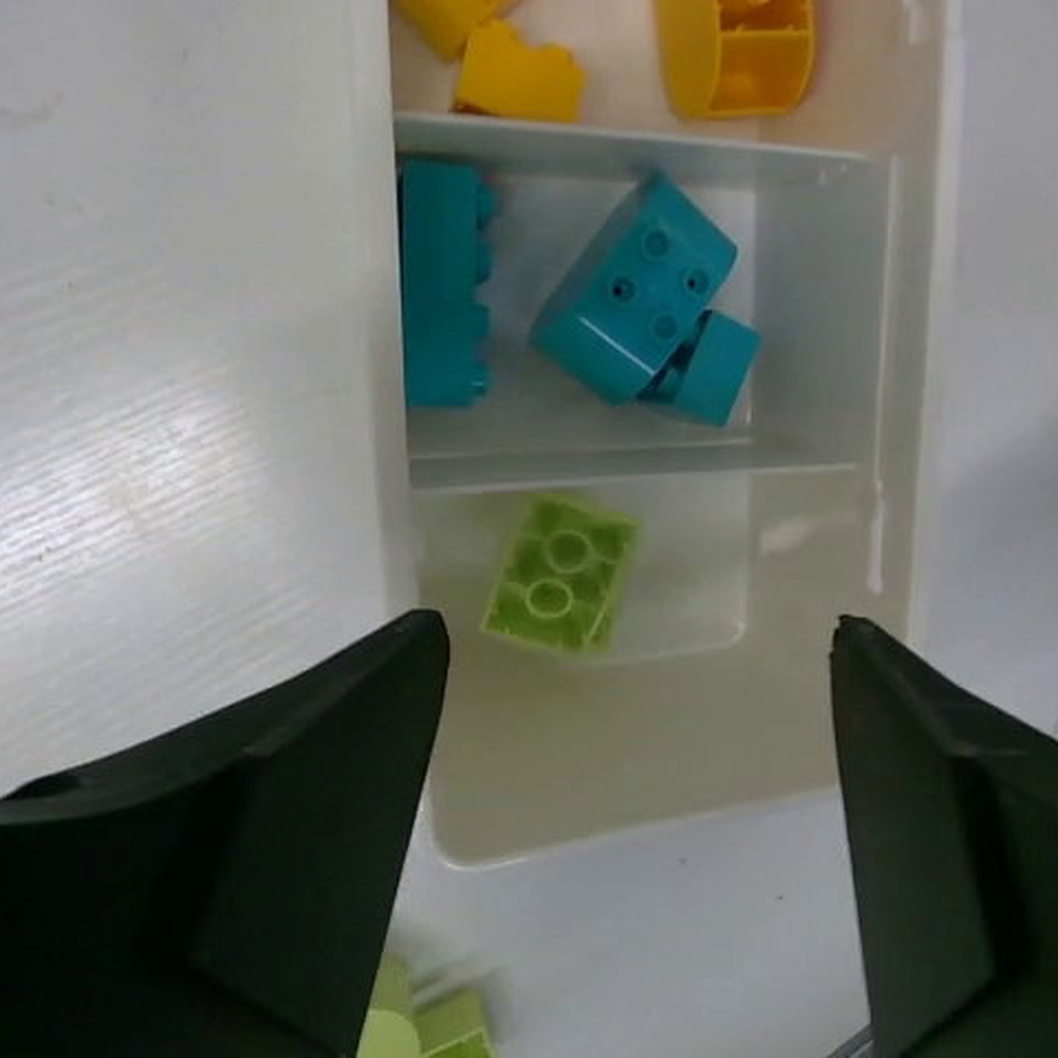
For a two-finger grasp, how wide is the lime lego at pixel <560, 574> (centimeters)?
Best guess: 3.9 cm.
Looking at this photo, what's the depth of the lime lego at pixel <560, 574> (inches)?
Looks like 10.8 in.
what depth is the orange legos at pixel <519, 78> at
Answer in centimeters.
Maybe 22.6 cm.
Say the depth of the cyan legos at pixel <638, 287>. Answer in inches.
9.4 in from the camera.
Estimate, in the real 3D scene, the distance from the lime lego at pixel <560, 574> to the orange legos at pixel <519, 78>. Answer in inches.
It comes to 5.5 in.
